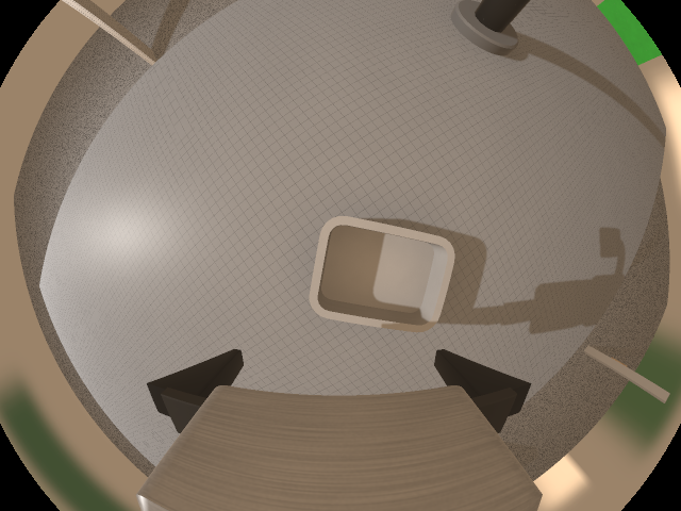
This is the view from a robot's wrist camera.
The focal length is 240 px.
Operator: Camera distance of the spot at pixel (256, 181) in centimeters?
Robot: 18.7
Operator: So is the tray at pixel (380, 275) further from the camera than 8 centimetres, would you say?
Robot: yes
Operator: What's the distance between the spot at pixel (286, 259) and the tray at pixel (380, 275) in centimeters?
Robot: 7.9
